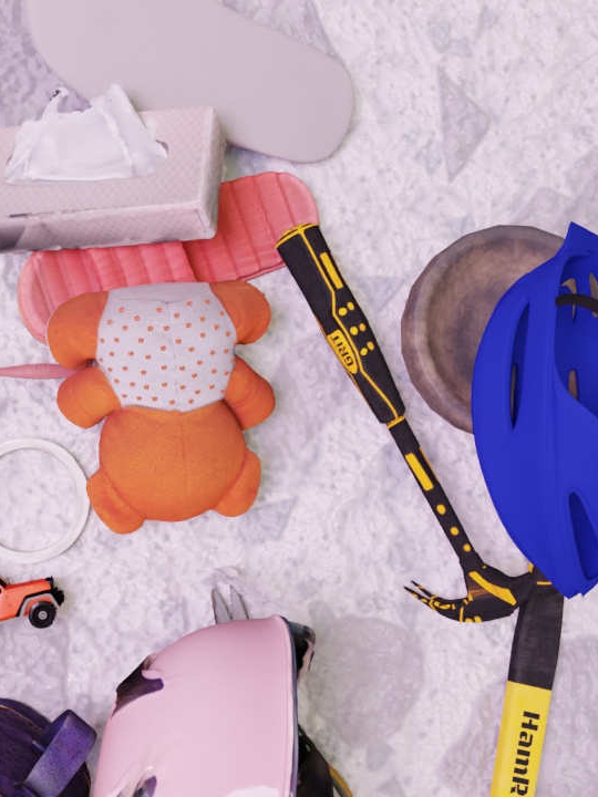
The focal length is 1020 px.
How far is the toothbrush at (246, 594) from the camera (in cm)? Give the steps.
Edge pixels: (214, 608), (284, 608)
Real span across the line of sight ≈ 4.7 cm
Span in the image = 284 - 214 = 70 px
Distance from the camera = focal length × real span / span in the image = 1020 × 4.7 / 70 = 68.5 cm
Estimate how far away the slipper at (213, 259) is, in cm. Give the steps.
Edge pixels: (18, 309), (314, 200)
Real span across the line of sight ≈ 23.7 cm
Span in the image = √((314 - 18)² + (309 - 200)²) = 315 px
Distance from the camera = focal length × real span / span in the image = 1020 × 23.7 / 315 = 76.7 cm
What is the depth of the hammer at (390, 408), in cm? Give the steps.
Edge pixels: (277, 242), (515, 611)
Real span across the line of sight ≈ 32.2 cm
Span in the image = √((515 - 277)² + (611 - 242)²) = 439 px
Distance from the camera = focal length × real span / span in the image = 1020 × 32.2 / 439 = 74.8 cm
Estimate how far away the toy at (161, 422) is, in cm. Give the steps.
Edge pixels: (161, 283), (161, 522)
Real span across the line of sight ≈ 17.0 cm
Span in the image = 522 - 283 = 239 px
Distance from the camera = focal length × real span / span in the image = 1020 × 17.0 / 239 = 72.6 cm
